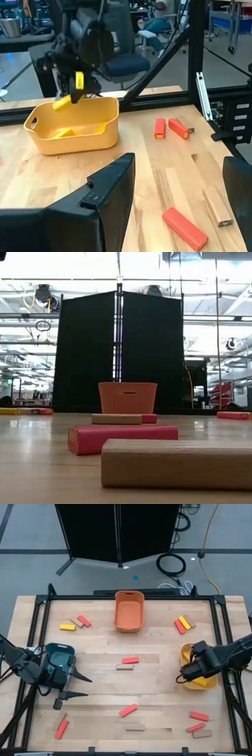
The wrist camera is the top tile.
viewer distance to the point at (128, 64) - 211 cm
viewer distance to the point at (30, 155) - 57 cm
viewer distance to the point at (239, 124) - 75 cm
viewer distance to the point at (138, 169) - 48 cm
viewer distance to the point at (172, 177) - 44 cm
